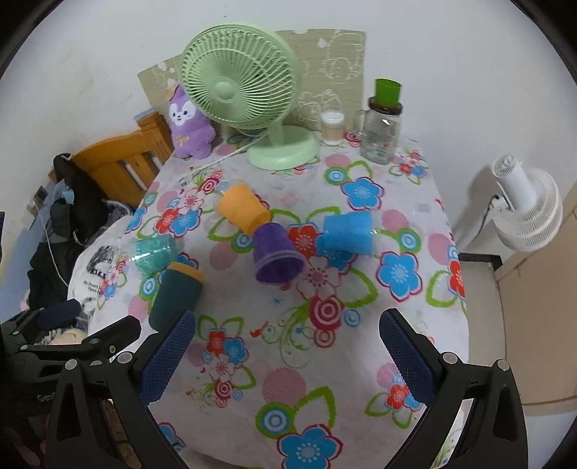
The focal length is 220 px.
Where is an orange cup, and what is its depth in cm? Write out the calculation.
Location: (241, 207)
Endpoints: (229, 221), (257, 198)
Size in pixels = √((257 − 229)² + (221 − 198)²) = 36 px
Real size ≈ 5.9 cm
Depth = focal length × real size / size in pixels = 220 × 5.9 / 36 = 36.1 cm
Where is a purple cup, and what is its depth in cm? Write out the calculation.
Location: (289, 266)
Endpoints: (272, 222), (283, 283)
Size in pixels = √((283 − 272)² + (283 − 222)²) = 62 px
Real size ≈ 9.2 cm
Depth = focal length × real size / size in pixels = 220 × 9.2 / 62 = 32.6 cm
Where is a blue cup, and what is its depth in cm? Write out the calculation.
Location: (349, 232)
Endpoints: (323, 232), (373, 232)
Size in pixels = 373 − 323 = 50 px
Real size ≈ 7.1 cm
Depth = focal length × real size / size in pixels = 220 × 7.1 / 50 = 31.2 cm
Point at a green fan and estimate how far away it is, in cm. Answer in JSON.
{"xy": [239, 72], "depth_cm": 24.2}
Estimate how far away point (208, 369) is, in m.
0.27
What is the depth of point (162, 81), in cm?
41.3
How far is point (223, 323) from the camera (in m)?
0.31
